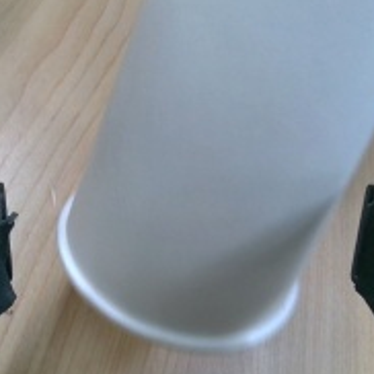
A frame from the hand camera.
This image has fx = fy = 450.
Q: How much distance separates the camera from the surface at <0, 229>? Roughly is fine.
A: Depth: 9 centimeters.
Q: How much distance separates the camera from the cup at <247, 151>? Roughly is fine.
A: Depth: 9 centimeters.
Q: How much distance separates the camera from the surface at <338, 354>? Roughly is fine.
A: Depth: 19 centimeters.
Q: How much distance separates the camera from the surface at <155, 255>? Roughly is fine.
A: Depth: 10 centimeters.
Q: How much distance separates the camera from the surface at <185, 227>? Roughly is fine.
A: Depth: 10 centimeters.
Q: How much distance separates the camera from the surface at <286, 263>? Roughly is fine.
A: Depth: 11 centimeters.
